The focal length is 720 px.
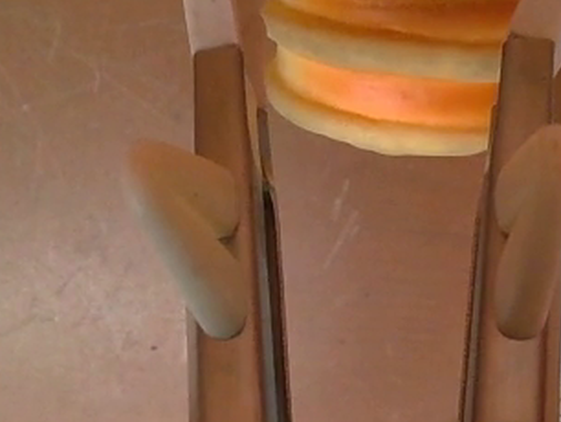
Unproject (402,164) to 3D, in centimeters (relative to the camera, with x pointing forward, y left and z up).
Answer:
(18.6, -3.2, 1.2)

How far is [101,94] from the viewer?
0.182 metres

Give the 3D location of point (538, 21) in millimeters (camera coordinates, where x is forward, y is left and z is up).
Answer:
(95, -35, 26)

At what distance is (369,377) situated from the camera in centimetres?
21.2

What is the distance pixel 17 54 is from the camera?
0.179m

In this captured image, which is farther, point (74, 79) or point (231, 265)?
point (74, 79)

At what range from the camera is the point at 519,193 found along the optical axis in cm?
8.0

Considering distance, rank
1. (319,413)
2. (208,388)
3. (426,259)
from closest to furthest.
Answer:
(208,388) < (426,259) < (319,413)

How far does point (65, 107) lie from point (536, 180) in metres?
0.134

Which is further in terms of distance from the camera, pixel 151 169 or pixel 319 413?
pixel 319 413

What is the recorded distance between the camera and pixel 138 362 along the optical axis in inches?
8.30

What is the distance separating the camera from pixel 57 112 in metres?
0.184

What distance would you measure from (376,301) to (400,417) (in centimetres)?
4.3

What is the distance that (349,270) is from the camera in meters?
0.198

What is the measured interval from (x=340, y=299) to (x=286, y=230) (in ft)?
0.086

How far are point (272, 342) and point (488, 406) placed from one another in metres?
0.027

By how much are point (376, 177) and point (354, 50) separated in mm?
61

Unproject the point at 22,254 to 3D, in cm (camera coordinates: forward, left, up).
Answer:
(19.8, 6.8, -1.2)

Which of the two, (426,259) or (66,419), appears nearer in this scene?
(426,259)

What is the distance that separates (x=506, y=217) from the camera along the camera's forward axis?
8.1cm

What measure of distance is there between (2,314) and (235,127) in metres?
0.138

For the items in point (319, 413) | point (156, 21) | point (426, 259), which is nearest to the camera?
point (156, 21)

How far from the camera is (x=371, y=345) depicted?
207 mm
